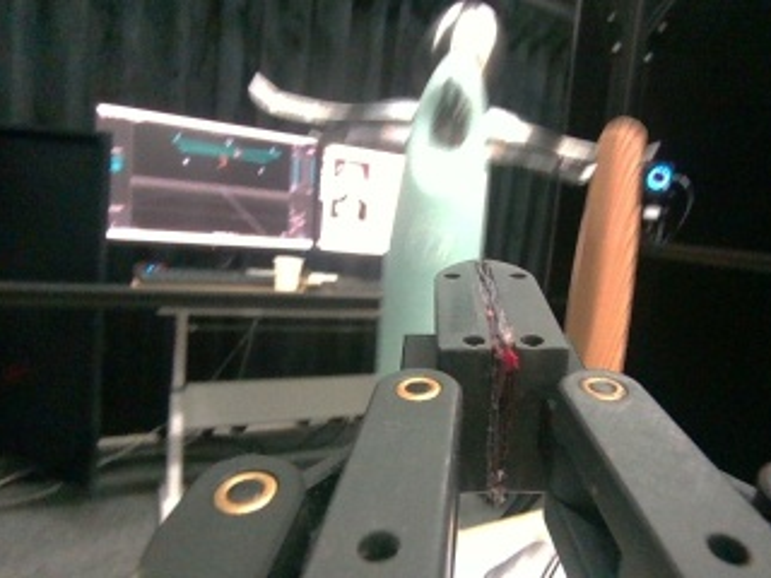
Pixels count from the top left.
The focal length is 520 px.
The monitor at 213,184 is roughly 0.3 metres across.
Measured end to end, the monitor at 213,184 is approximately 0.5 metres.
